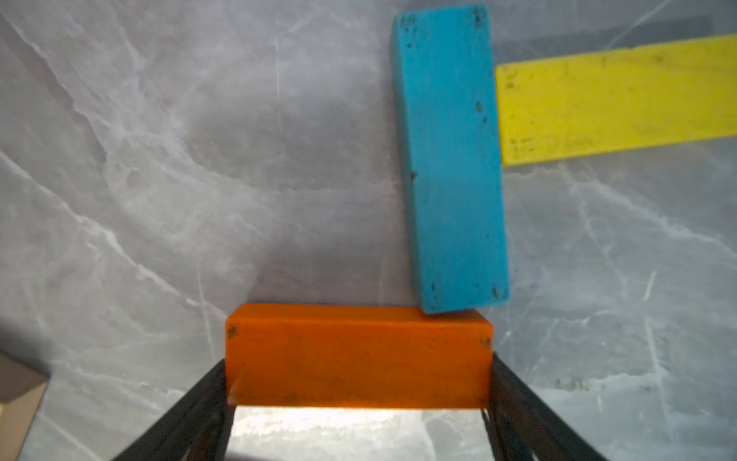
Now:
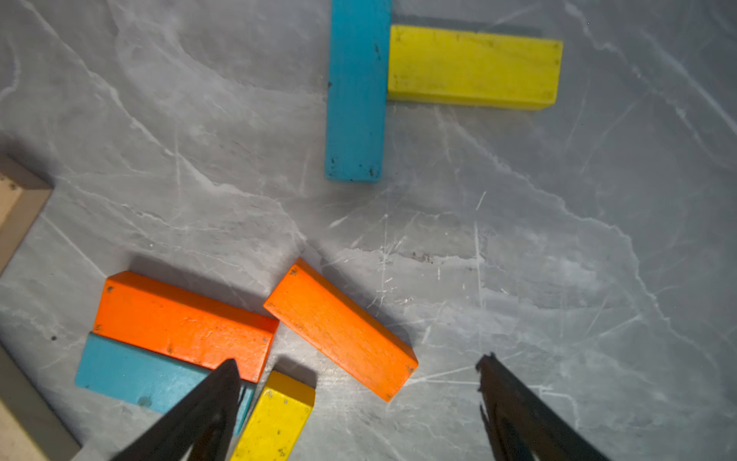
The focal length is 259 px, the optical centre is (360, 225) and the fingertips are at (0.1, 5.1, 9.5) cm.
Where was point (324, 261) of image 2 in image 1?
[426, 414]
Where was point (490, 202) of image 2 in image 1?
[665, 286]
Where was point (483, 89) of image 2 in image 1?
[655, 130]
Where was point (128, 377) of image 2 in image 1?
out of view
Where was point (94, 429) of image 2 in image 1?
out of view
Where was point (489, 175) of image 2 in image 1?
[658, 246]
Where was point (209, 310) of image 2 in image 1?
out of view
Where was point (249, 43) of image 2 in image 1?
[281, 132]
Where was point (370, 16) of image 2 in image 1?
[462, 62]
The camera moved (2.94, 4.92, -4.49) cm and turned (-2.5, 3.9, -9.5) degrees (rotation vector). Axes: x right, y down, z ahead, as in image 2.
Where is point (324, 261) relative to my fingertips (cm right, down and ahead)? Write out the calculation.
In image 1: (426, 414)
Lens distortion: small
Corrected for the turn = (426, 414) rotated by (2.5, -3.9, 9.5) degrees = (376, 402)
Disparity in y = 402 - 261 = 141 px
Pixels from centre = 402 - 225 = 177 px
Depth = (focal length * move down - pixels from centre * move ahead) / disparity = (259 * 4.92 - 177 * (-4.49)) / 141 = (1274.28 - (-794.73)) / 141 = 2069.01 / 141 = 14.7 cm
Right of the camera = (x - centre x) * depth / focal length = (324 - 360) * 14.7 / 259 = -2.0 cm
Down from the camera = (y - centre y) * depth / focal length = (261 - 225) * 14.7 / 259 = 2.0 cm
Offset = (right, down, depth) - fingertips = (-2.0, 2.0, 14.7) - (0.1, 5.1, 9.5) = (-2.1, -3.1, 5.2) cm
Between the fingers? no
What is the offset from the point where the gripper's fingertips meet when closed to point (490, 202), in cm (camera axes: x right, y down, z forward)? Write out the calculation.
In image 1: (665, 286)
Lens distortion: small
Corrected for the turn = (665, 286) rotated by (2.5, -3.9, 9.5) degrees = (611, 314)
Disparity in x = 611 - 490 = 121 px
Pixels from centre = 611 - 360 = 251 px
Depth = (focal length * move right - pixels from centre * move ahead) / disparity = (259 * 2.94 - 251 * (-4.49)) / 121 = (761.46 - (-1126.99)) / 121 = 1888.45 / 121 = 15.6 cm
Right of the camera = (x - centre x) * depth / focal length = (490 - 360) * 15.6 / 259 = 7.8 cm
Down from the camera = (y - centre y) * depth / focal length = (202 - 225) * 15.6 / 259 = -1.4 cm
Offset = (right, down, depth) - fingertips = (7.8, -1.4, 15.6) - (0.1, 5.1, 9.5) = (7.7, -6.5, 6.1) cm
Between the fingers? no
